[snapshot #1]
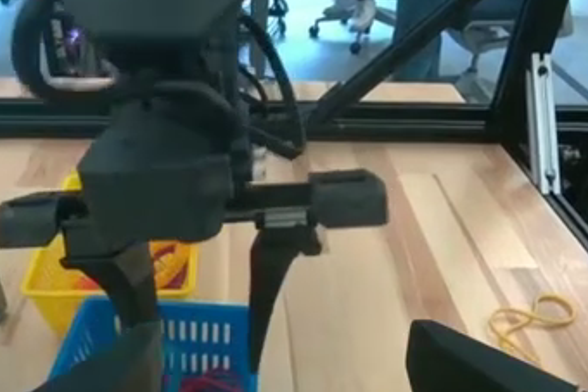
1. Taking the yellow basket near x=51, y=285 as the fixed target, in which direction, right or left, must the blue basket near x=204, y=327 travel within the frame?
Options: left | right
left
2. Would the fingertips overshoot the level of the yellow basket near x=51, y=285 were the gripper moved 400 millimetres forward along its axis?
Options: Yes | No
Yes
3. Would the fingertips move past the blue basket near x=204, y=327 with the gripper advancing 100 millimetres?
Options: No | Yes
No
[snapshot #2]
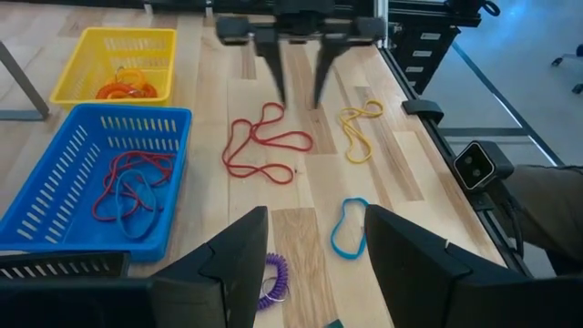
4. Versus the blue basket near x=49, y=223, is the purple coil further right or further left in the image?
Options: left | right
right
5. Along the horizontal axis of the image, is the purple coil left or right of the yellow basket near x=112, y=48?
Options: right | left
right
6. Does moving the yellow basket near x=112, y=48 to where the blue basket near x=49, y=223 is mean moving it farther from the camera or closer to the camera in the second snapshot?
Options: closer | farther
closer
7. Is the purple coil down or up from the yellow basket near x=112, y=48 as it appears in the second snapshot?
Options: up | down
down
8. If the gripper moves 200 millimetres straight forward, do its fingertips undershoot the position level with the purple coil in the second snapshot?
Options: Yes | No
No
